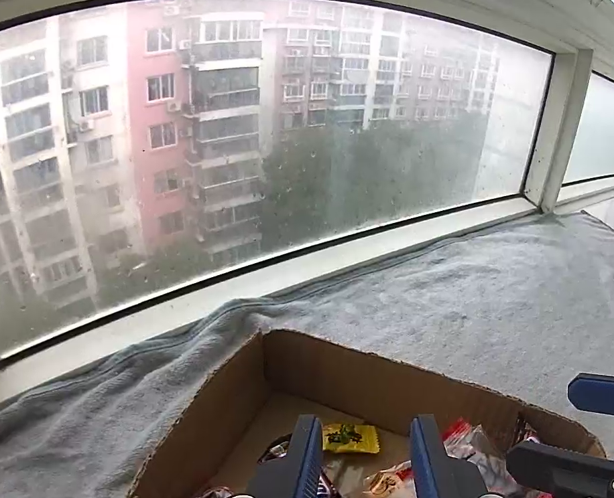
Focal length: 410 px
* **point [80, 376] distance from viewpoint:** 31.7 centimeters
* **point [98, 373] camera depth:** 32.2 centimeters
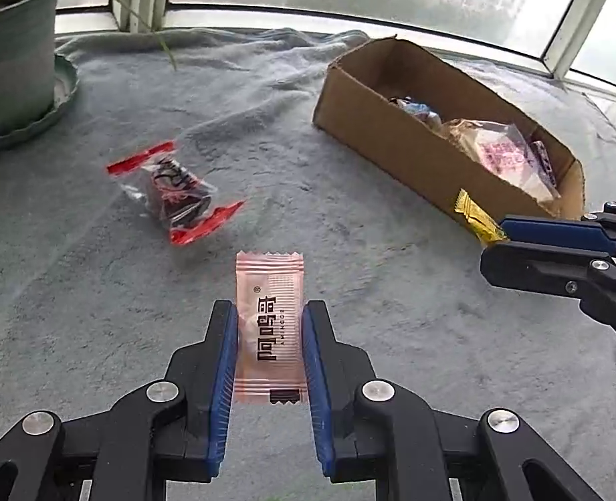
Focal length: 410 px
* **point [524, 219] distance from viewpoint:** 15.2 centimeters
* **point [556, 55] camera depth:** 73.7 centimeters
